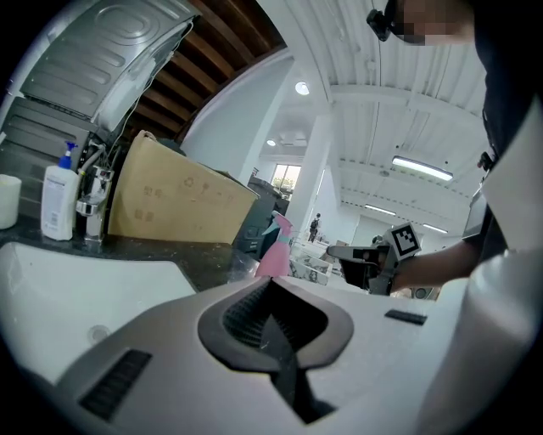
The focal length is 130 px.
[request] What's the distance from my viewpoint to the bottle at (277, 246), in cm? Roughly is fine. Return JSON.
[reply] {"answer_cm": 32}
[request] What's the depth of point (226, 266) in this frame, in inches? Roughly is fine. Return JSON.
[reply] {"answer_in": 15}
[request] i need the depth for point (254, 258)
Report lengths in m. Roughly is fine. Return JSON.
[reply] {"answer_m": 1.38}
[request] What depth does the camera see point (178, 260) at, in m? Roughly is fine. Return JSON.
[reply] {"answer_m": 0.29}
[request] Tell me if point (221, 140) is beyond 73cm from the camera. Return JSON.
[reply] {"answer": true}
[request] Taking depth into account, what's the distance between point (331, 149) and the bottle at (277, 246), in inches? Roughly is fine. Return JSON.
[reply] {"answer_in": 107}
